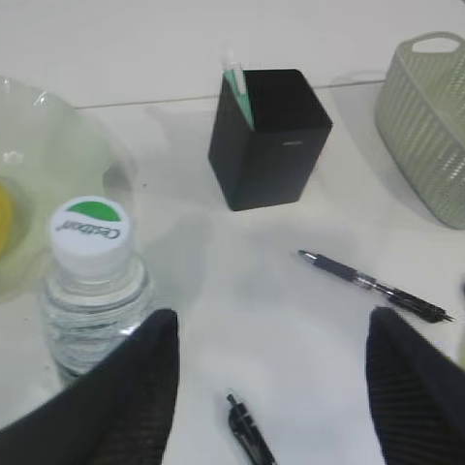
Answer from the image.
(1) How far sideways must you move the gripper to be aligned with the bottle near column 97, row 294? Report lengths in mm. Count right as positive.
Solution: -77
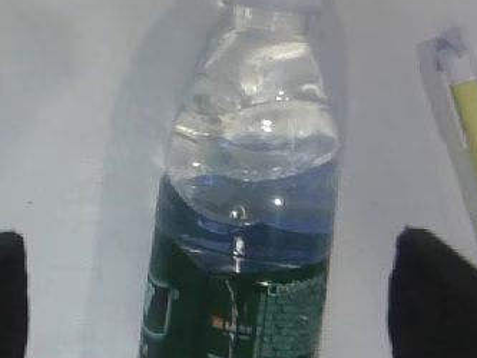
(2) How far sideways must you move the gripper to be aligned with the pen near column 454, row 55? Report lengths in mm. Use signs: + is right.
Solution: 92
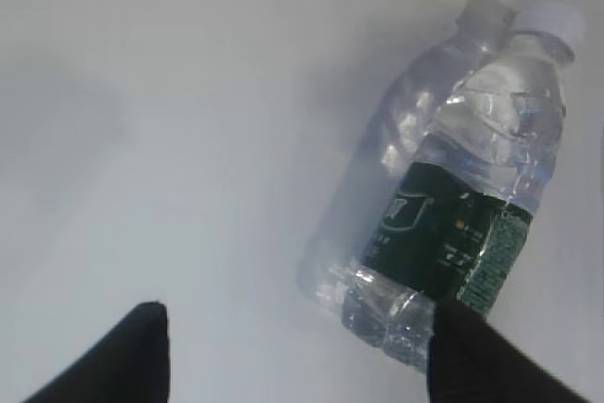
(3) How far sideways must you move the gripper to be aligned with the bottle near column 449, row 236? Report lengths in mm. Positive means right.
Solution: 65
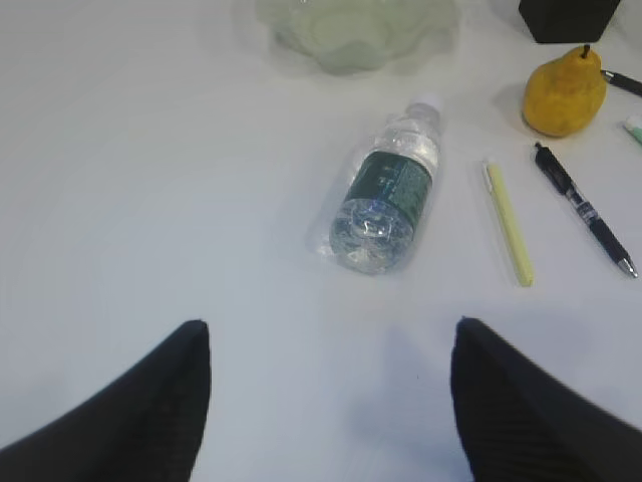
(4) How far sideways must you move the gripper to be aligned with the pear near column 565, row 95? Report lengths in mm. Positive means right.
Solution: 209
